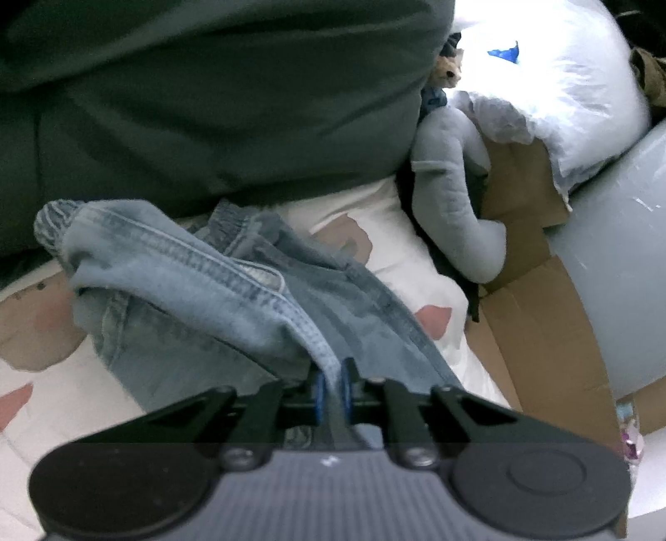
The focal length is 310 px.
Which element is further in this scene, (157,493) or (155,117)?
(155,117)

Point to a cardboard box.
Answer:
[541,316]

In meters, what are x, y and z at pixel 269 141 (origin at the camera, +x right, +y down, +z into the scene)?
(-0.062, -0.151, 0.286)

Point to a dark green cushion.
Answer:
(217, 96)

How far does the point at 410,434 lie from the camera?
67 millimetres

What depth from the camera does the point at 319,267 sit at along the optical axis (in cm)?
36.5

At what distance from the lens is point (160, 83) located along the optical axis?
177mm

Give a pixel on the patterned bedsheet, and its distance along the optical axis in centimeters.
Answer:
(400, 233), 45.3 centimeters

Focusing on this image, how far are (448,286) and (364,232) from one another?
15.4 centimetres

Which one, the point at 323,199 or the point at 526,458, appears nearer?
the point at 526,458

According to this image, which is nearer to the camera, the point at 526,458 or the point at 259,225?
the point at 526,458

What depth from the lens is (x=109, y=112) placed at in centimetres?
17.4

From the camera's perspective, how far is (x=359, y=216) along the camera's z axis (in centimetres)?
43.6

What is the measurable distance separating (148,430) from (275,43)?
0.266 m

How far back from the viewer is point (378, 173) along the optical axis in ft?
1.376

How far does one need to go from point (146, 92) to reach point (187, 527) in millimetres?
274

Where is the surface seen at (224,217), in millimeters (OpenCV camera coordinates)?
(-120, -82, 331)

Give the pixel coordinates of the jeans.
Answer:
[200,283]

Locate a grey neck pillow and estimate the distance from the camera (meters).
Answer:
(450,200), 0.417 meters

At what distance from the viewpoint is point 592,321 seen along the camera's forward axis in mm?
515

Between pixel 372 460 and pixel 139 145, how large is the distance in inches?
11.48

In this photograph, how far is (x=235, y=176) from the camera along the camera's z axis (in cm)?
30.1
